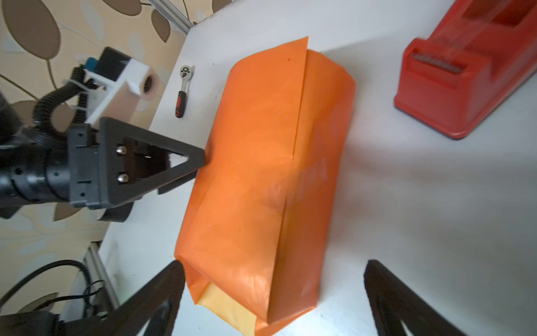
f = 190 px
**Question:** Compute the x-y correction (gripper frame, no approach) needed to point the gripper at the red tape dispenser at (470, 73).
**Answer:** Right 111 millimetres, up 83 millimetres

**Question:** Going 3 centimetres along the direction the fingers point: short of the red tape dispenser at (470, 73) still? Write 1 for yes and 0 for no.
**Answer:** 1

